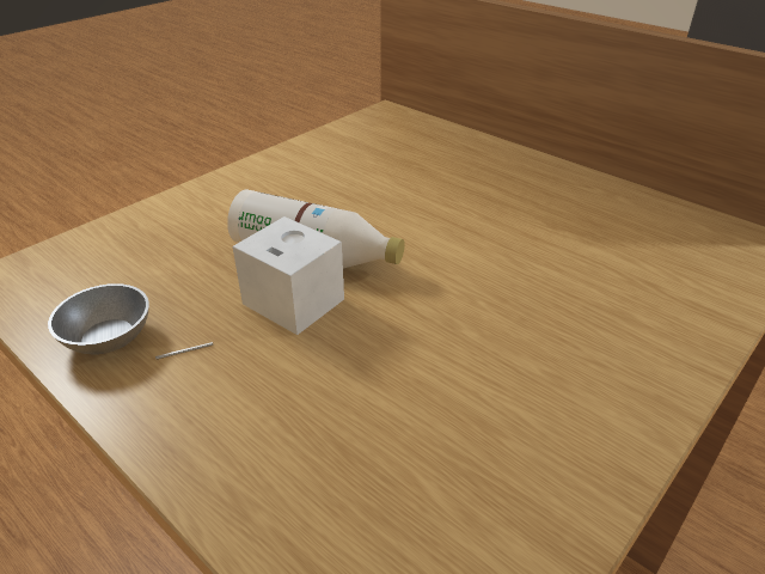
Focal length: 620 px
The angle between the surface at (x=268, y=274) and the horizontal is 90 degrees.
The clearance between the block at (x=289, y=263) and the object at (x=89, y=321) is 94mm.
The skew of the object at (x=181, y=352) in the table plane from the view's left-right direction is 22 degrees.
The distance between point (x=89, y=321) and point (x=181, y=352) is 115mm.
